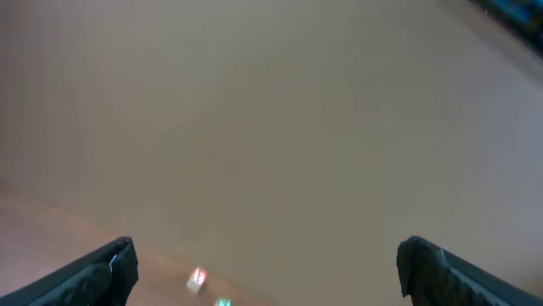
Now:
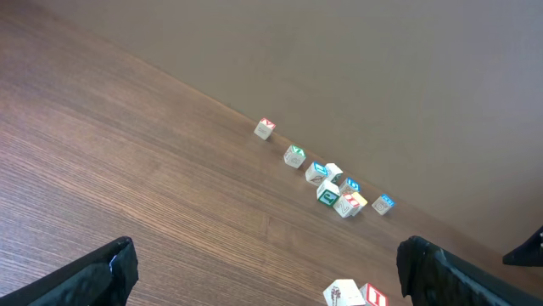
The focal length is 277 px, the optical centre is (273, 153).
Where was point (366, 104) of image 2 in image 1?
[289, 249]
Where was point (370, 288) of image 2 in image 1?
out of view
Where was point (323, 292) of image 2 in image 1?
out of view
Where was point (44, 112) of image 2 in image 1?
out of view
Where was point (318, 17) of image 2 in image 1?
[238, 185]
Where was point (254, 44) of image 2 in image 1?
[185, 204]
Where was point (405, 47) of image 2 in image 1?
[315, 206]
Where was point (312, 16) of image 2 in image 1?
[233, 184]
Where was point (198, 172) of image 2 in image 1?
out of view
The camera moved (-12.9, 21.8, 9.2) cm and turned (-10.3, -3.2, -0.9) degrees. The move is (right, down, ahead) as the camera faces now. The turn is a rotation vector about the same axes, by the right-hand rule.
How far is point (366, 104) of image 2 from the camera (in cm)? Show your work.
Match in image 1: (289, 249)
Lens distortion: small
Corrected for the turn = (289, 249) rotated by (10.3, 3.2, 0.9) degrees = (303, 197)
Parallax in y = 197 − 104 = 93 px
Pixels from centre = 197 − 153 = 44 px
Depth = (focal length × move down − pixels from centre × move ahead) / parallax = (277 × 21.8 − 44 × 9.2) / 93 = (6038.6 − 404.8) / 93 = 5633.8 / 93 = 60.6 cm
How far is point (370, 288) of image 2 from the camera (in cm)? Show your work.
Match in image 1: out of view, so can't triangulate
Depth ≈ 33.0 cm
